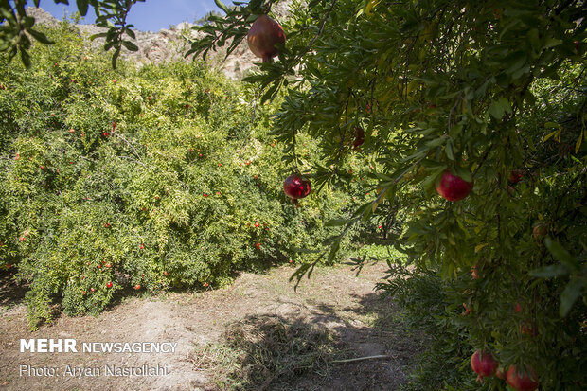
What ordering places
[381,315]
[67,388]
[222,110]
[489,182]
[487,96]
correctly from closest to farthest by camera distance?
[489,182] → [487,96] → [67,388] → [381,315] → [222,110]

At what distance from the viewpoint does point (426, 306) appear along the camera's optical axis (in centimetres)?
271

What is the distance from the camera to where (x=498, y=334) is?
3.41ft

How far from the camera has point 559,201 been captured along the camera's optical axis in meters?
1.32

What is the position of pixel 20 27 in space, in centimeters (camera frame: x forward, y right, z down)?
(73, -57, -35)

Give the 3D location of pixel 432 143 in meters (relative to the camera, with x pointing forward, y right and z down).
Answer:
(0.78, 0.31, -0.12)

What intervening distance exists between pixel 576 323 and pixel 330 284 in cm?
576

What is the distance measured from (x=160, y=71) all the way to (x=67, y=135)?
4537 millimetres

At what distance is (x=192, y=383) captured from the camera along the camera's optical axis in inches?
145

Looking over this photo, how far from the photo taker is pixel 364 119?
1.69 metres

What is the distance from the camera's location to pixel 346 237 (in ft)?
25.4

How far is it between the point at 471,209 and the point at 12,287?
7648 mm

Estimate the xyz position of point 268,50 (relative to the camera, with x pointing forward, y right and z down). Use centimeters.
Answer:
(104, -8, -44)

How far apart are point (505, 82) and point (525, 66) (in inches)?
2.4

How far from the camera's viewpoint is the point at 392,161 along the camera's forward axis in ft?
4.43

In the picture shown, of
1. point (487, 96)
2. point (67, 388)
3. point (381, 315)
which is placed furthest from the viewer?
point (381, 315)

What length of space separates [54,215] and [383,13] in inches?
217

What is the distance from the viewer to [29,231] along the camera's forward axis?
4.88 metres

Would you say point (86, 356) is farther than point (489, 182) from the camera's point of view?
Yes

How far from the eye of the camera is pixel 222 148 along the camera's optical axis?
6176 millimetres

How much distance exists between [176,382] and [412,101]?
3.72 meters

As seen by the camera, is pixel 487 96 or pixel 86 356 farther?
pixel 86 356

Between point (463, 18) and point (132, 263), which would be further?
point (132, 263)
